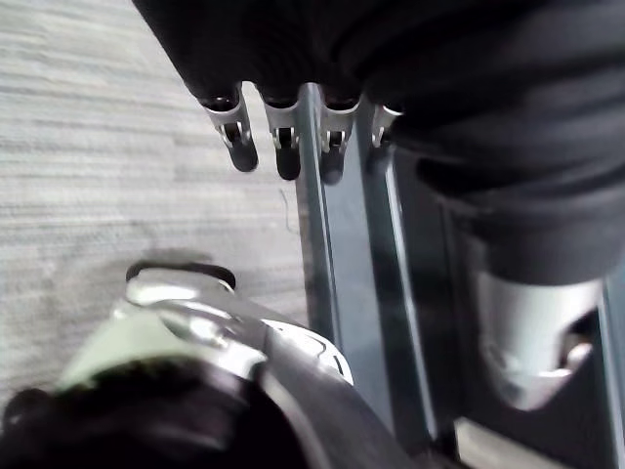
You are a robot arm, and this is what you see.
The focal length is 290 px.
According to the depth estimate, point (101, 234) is 0.520 meters from the camera.
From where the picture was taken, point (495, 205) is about 0.066 meters away.
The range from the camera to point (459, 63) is 0.049 meters.
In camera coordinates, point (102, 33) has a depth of 0.544 meters.
